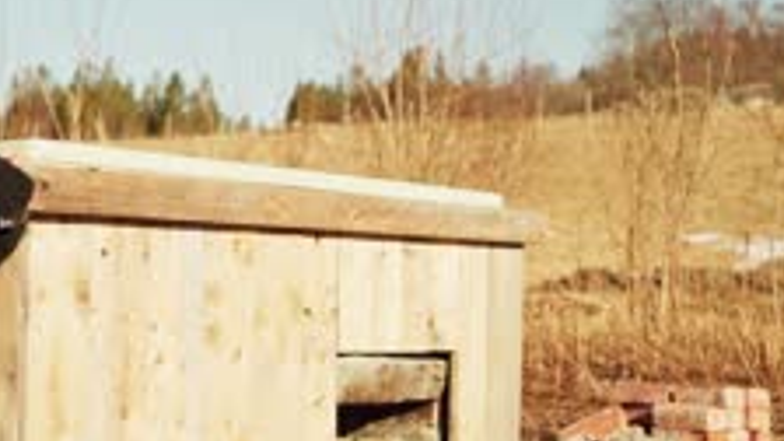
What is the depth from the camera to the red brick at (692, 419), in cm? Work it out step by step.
Edge pixels: (653, 417), (743, 417)
True size across the line of sight ≈ 38.1 cm
Size in the image = 743 - 653 = 90 px
Focal length ≈ 1570 px
Depth = focal length × true size / size in the image = 1570 × 38.1 / 90 = 664.6 cm
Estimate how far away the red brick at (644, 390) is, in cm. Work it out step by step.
Edge pixels: (607, 390), (673, 390)
True size across the line of sight ≈ 29.6 cm
Size in the image = 673 - 607 = 66 px
Depth = focal length × true size / size in the image = 1570 × 29.6 / 66 = 704.1 cm
